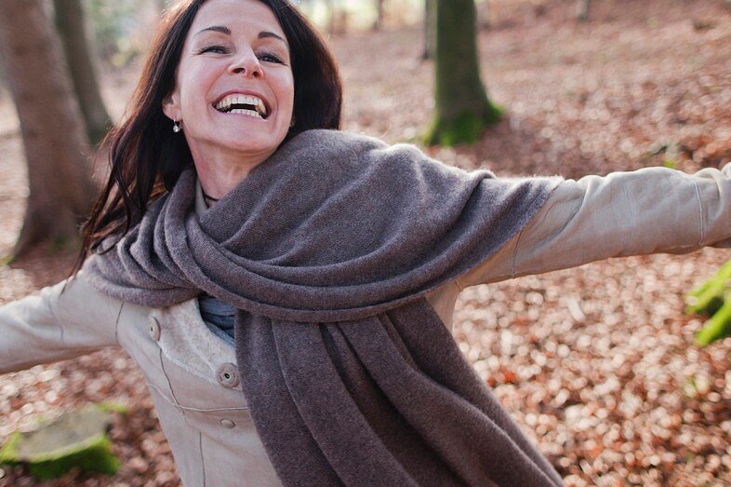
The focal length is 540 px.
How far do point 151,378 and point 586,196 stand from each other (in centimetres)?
149

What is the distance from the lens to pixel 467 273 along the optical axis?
5.24 feet

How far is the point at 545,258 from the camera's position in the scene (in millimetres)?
1574

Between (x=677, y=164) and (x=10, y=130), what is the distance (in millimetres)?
16088

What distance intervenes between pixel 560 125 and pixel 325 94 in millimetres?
6151

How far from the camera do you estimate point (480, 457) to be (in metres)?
1.80

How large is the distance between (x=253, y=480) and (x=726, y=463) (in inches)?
97.7

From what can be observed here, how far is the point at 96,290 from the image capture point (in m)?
1.95

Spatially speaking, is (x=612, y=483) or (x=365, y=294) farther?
(x=612, y=483)

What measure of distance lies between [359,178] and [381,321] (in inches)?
17.2

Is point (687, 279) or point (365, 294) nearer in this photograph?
point (365, 294)

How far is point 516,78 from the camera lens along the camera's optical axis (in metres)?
10.8

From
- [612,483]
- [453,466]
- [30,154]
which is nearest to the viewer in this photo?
[453,466]

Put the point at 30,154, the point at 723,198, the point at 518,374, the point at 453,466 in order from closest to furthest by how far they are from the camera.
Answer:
the point at 723,198
the point at 453,466
the point at 518,374
the point at 30,154

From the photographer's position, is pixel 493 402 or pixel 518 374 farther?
pixel 518 374

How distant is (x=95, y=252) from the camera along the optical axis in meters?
2.02

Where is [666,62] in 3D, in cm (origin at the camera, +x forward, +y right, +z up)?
(884, 497, 299)

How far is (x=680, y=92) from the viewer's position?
726 centimetres

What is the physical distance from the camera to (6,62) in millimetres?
5371

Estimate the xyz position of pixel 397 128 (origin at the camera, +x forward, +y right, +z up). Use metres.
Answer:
(9.30, 0.56, 1.99)

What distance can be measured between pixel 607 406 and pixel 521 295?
1.39 meters

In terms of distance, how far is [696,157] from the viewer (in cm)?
569

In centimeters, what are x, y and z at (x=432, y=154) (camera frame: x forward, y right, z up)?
(767, 96, 128)
